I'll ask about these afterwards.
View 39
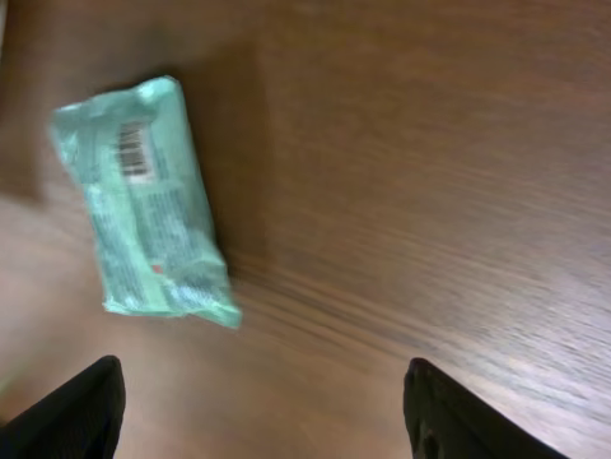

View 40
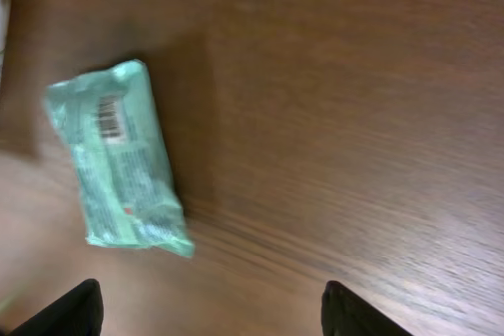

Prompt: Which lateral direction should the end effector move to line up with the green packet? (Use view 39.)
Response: left

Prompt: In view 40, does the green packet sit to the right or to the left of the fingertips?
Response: left

